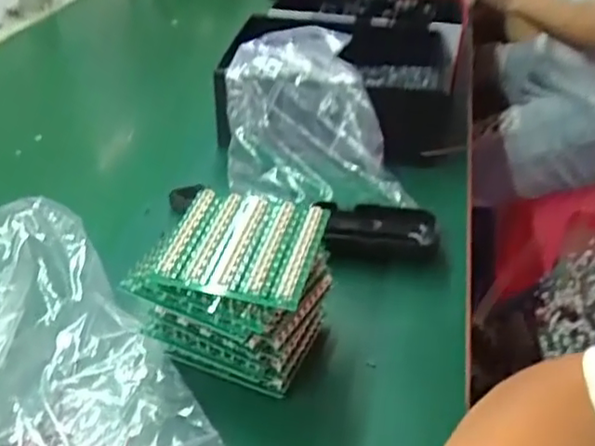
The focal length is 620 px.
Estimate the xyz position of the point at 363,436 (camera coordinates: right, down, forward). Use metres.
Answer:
(0.045, 0.146, 0.428)

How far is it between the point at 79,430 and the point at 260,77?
38.1cm

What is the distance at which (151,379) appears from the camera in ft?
1.34

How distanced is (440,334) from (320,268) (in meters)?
0.14

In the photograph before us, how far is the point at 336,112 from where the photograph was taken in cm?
58.8

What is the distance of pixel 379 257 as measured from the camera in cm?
51.2

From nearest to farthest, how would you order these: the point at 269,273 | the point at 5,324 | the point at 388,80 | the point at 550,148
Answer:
the point at 269,273, the point at 5,324, the point at 388,80, the point at 550,148

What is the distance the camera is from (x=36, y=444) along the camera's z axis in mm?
360

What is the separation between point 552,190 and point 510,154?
0.15 meters

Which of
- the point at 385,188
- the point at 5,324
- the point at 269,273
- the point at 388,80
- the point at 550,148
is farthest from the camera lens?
the point at 550,148

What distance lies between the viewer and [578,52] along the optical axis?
1.18m

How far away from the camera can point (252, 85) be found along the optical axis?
0.61 metres

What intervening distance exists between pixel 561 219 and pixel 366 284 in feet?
2.86

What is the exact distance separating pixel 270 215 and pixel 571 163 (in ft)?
2.95

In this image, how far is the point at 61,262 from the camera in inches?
16.70

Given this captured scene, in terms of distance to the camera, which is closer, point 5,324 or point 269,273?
point 269,273

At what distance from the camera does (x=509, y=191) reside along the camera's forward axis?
1158 millimetres

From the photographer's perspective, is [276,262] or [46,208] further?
[46,208]

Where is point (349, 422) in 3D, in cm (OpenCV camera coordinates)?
(3.5, 13.5, 42.2)

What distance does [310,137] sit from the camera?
59.0 cm

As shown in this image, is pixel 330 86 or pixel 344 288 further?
pixel 330 86

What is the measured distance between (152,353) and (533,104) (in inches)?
36.04

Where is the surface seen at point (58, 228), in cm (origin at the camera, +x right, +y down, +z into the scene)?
(-17.5, 0.4, 45.5)
